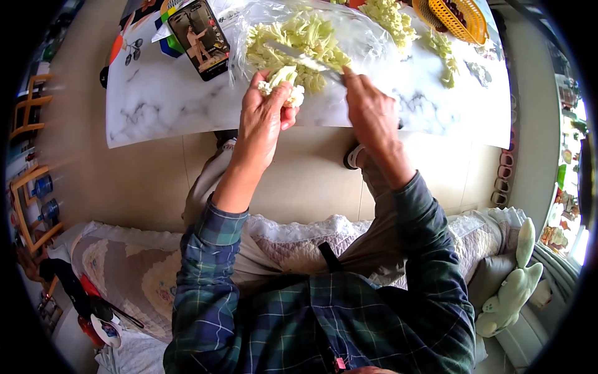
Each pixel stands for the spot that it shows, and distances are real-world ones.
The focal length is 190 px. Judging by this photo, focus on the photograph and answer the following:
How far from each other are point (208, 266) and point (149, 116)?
31.8cm

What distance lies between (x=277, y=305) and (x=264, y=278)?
17.2 cm

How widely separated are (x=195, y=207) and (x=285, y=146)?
0.547m

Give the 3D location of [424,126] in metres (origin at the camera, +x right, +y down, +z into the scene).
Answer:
(0.272, -0.121, 0.342)

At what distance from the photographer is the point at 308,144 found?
2.609ft

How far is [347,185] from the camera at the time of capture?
2.808 feet

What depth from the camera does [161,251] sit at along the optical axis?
570 millimetres

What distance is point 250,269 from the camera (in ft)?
1.240

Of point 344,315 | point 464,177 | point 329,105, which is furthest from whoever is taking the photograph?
point 464,177

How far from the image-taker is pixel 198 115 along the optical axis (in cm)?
30.5

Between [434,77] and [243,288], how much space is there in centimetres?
65.6

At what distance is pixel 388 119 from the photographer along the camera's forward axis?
0.245 meters

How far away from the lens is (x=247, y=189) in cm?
24.1

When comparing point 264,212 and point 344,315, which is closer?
point 344,315

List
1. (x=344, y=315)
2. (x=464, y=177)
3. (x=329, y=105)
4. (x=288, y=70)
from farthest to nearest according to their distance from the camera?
(x=464, y=177) > (x=329, y=105) > (x=344, y=315) > (x=288, y=70)

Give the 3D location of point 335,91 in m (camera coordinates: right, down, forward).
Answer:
(0.061, -0.155, 0.298)

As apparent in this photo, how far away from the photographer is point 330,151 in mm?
805

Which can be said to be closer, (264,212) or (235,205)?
(235,205)

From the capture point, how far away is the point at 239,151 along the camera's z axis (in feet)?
0.667

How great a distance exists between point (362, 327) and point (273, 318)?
0.436ft

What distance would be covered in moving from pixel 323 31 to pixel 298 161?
1.988 ft

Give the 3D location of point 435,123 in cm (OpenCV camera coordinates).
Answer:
(30.6, -13.4, 34.1)

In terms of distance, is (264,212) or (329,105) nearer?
(329,105)
